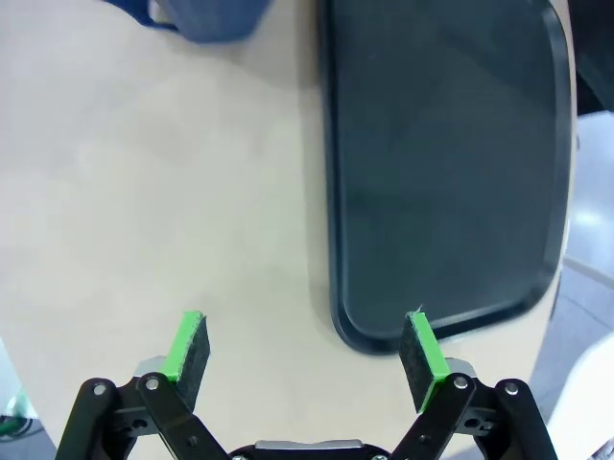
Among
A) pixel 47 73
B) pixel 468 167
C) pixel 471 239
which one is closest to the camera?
pixel 47 73

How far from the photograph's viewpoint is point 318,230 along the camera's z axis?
25.8 cm

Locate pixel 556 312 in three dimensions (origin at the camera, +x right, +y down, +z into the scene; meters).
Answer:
(1.480, 0.452, 1.653)

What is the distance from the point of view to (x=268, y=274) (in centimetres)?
26.1

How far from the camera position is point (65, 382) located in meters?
0.25

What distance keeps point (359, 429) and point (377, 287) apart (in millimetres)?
178

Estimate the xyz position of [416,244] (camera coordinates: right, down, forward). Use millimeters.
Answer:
(90, 7, 277)

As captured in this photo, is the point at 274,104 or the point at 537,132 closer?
the point at 274,104

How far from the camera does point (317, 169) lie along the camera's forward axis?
0.800 feet

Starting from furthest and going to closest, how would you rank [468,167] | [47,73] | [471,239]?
[471,239] → [468,167] → [47,73]

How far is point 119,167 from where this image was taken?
0.702 feet

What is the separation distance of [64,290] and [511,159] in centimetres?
40.3

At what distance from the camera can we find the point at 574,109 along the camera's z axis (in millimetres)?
288

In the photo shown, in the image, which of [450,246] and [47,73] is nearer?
[47,73]

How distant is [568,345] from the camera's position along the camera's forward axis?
178.9 centimetres

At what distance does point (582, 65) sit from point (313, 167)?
370 millimetres

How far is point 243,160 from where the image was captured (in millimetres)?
231

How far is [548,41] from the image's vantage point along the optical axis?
0.25 metres

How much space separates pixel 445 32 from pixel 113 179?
10.91 inches

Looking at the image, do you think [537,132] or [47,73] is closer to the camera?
[47,73]

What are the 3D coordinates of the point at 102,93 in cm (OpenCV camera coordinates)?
(-14.3, -10.0, 19.7)

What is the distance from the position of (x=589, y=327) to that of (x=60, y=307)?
2.77 m

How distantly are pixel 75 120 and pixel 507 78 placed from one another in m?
0.35
